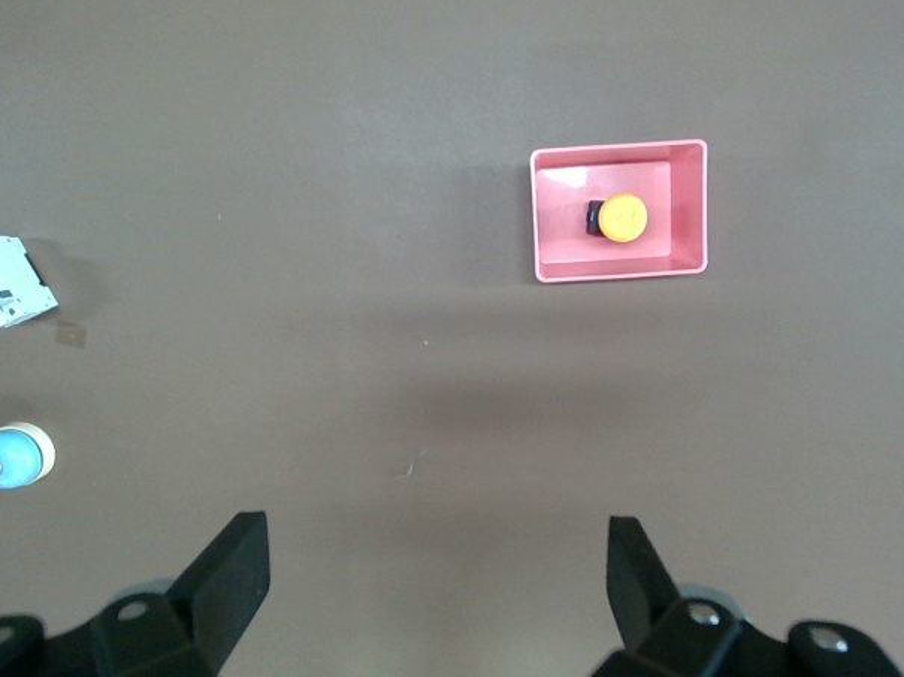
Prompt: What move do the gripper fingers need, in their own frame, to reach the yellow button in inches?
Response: right 5.0 in, up 4.2 in, forward 12.5 in

